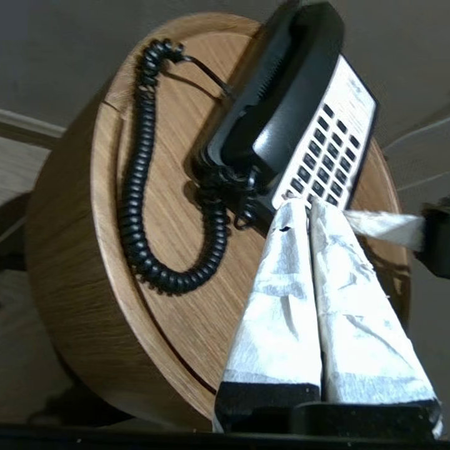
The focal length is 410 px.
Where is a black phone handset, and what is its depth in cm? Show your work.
Pixel: (240, 160)
Edge pixels: (134, 92), (283, 166)
Span in the image = √((283 - 134)² + (166 - 92)²) = 166 px
Physical span ≈ 12.3 cm
Depth = focal length × physical span / span in the image = 410 × 12.3 / 166 = 30.4 cm
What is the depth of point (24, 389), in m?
0.710
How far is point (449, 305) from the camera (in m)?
1.016
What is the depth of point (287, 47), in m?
0.372
